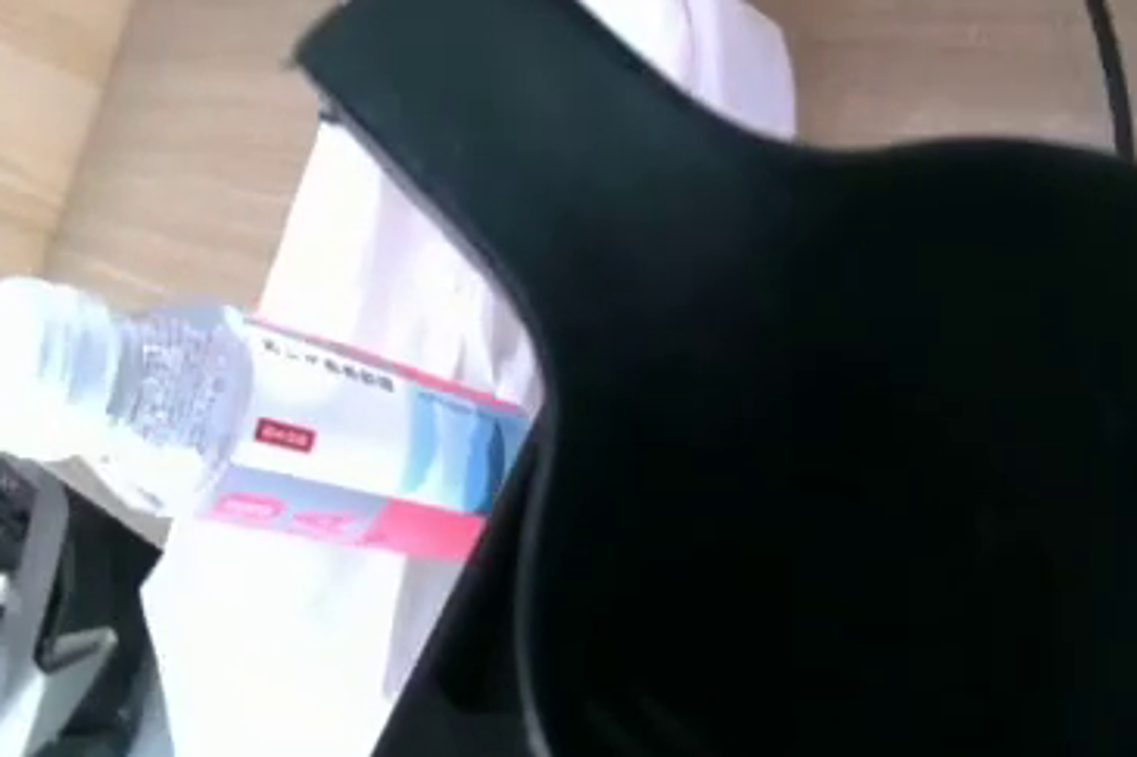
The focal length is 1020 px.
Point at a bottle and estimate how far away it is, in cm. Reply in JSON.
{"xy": [244, 425], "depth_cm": 24.6}
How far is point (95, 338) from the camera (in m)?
0.23
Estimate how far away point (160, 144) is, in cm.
67.5
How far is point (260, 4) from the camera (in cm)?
64.5
